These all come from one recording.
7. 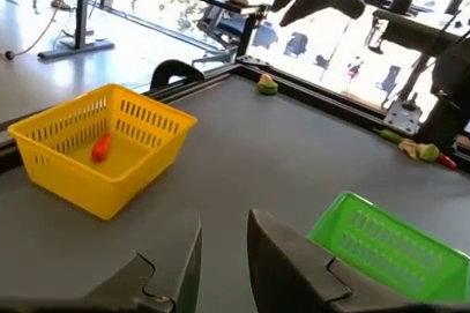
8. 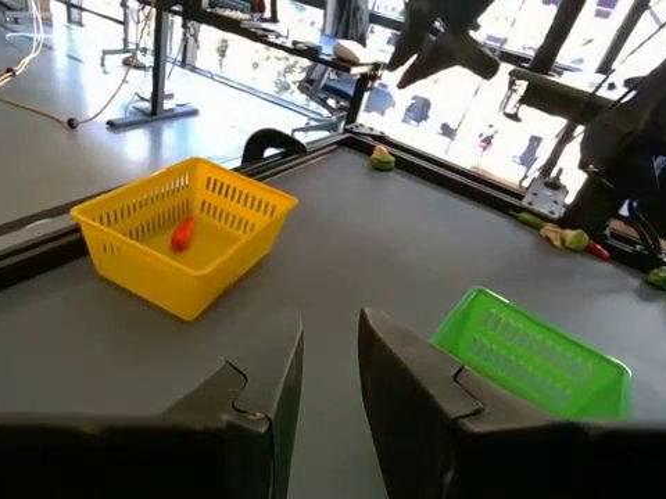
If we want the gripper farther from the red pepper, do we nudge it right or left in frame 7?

right

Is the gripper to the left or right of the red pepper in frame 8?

right

